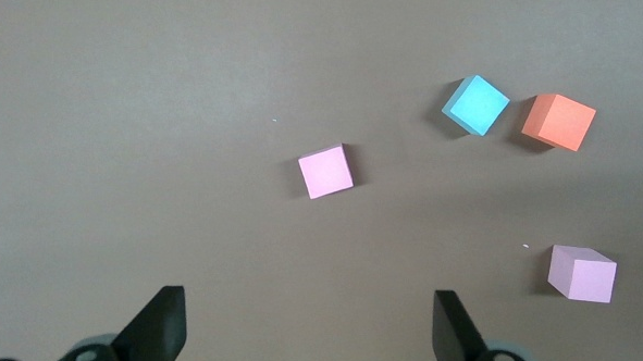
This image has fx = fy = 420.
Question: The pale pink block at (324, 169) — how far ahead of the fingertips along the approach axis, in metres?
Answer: Roughly 0.426 metres.

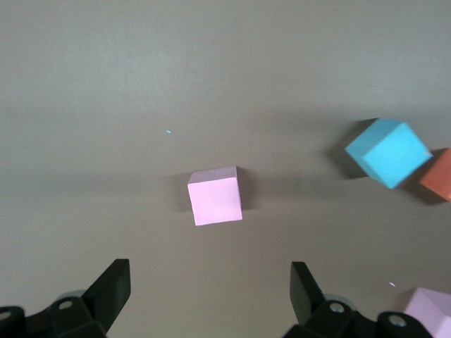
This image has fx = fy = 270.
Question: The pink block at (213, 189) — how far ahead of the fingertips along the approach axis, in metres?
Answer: Roughly 0.185 metres.

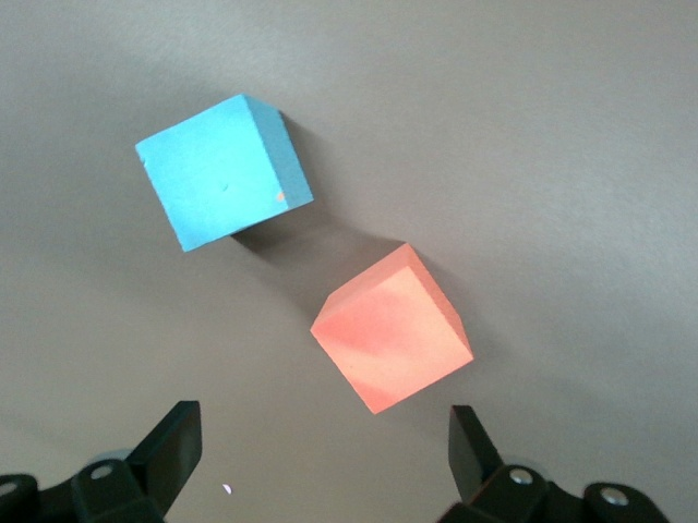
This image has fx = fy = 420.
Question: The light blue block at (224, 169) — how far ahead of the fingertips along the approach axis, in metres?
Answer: Roughly 0.047 metres.

